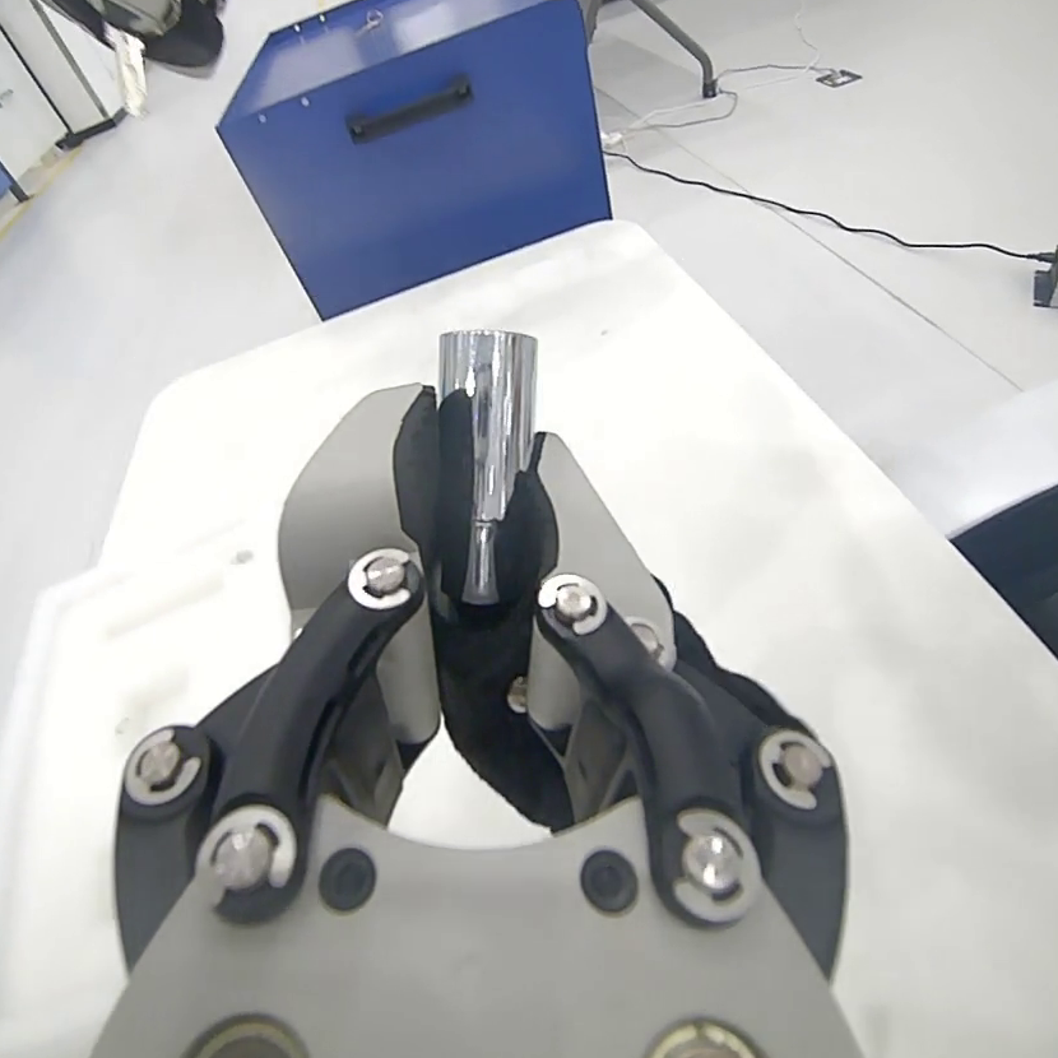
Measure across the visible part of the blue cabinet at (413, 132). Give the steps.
Actual span: about 40.3 cm
Opposite edges: (250, 191), (589, 70)
Span in pixels = sqrt((589 - 250)^2 + (191 - 70)^2) = 360 px
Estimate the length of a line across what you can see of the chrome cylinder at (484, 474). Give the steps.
Actual span: about 5.2 cm
Opposite edges: (482, 603), (488, 329)
Span in pixels = sqrt((488 - 482)^2 + (603 - 329)^2) = 274 px
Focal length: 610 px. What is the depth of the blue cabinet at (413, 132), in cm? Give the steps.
Depth = focal length * actual span / span in pixels = 610 * 40.3 / 360 = 68.3 cm
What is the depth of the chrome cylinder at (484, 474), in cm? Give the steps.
Depth = focal length * actual span / span in pixels = 610 * 5.2 / 274 = 11.6 cm
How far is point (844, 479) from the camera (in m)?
0.380
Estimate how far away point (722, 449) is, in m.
0.427
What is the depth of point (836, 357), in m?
1.288
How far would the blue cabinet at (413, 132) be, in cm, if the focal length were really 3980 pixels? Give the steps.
Depth = focal length * actual span / span in pixels = 3980 * 40.3 / 360 = 445.5 cm
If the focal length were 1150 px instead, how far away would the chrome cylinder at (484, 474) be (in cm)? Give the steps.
Depth = focal length * actual span / span in pixels = 1150 * 5.2 / 274 = 21.8 cm
